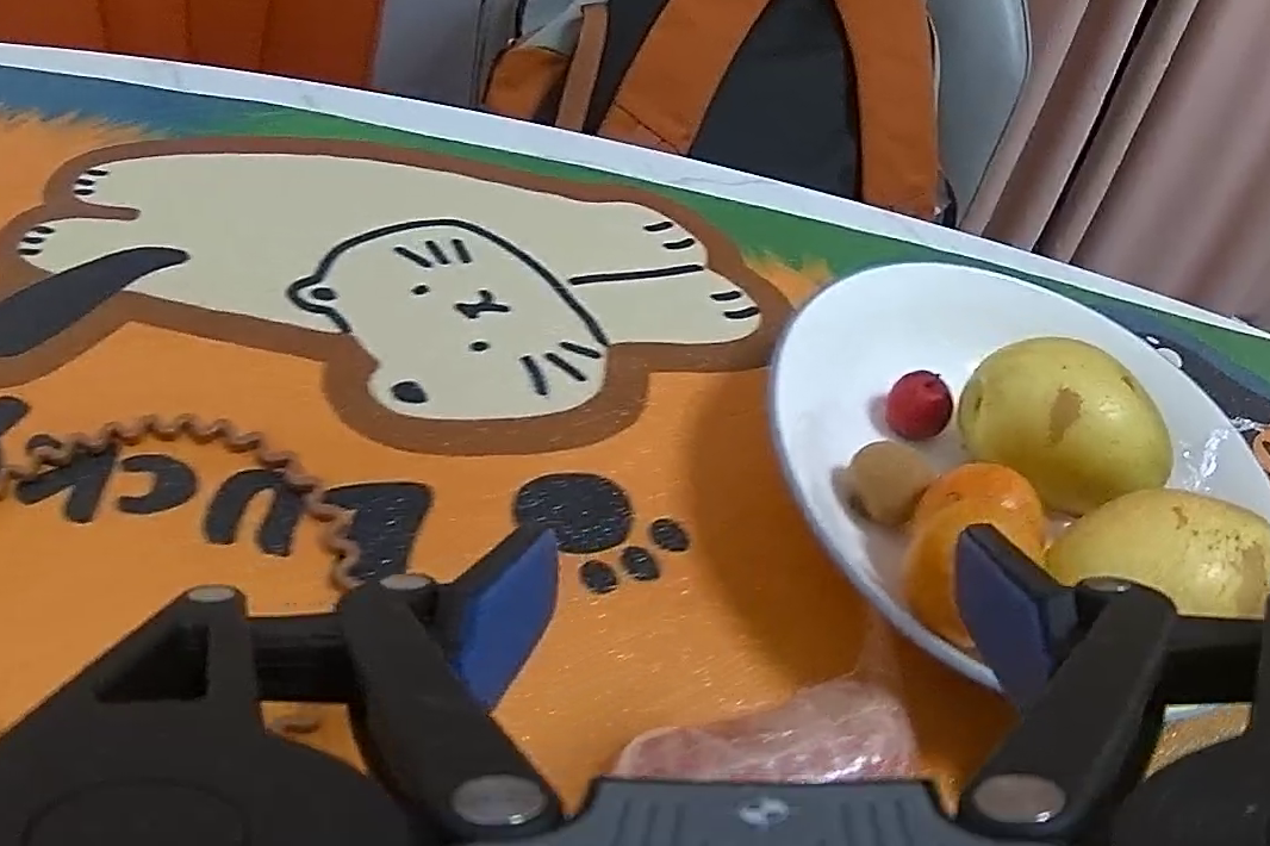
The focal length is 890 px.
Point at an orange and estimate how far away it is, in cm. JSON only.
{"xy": [983, 484], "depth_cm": 24.4}
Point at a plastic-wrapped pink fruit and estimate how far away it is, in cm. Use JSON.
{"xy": [838, 732], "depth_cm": 20.4}
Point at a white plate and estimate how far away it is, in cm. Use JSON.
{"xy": [884, 323], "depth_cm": 33.3}
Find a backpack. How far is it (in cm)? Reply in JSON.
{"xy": [718, 43], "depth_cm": 64.6}
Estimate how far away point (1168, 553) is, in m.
0.213
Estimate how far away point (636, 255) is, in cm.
37.5
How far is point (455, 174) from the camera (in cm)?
38.4
